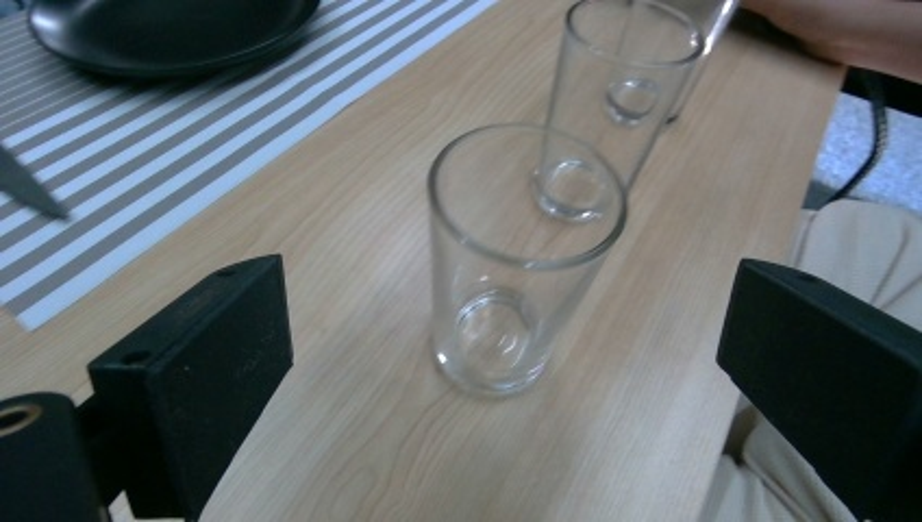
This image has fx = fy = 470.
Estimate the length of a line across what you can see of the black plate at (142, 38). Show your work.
Physical span ≈ 17.7 cm
Opposite edges: (38, 39), (294, 39)
Span in pixels = 294 - 38 = 256 px
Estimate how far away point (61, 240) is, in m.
0.262
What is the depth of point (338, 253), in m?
0.267
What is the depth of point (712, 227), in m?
0.292
